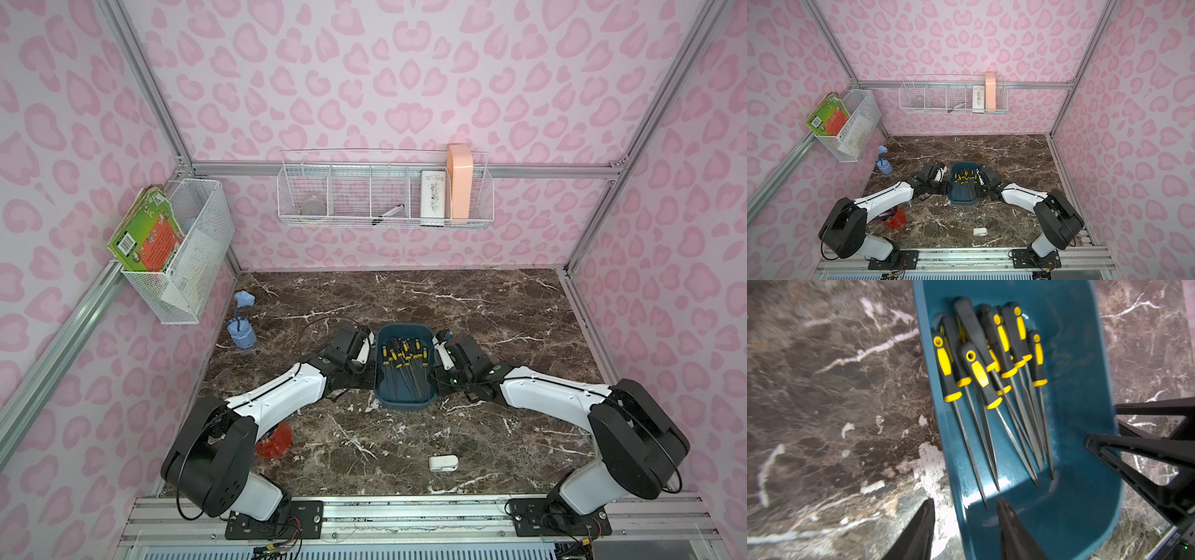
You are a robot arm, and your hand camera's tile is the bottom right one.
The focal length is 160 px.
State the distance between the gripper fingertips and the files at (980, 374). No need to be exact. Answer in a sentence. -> The files at (980, 374) sits 10 centimeters from the gripper's fingertips.
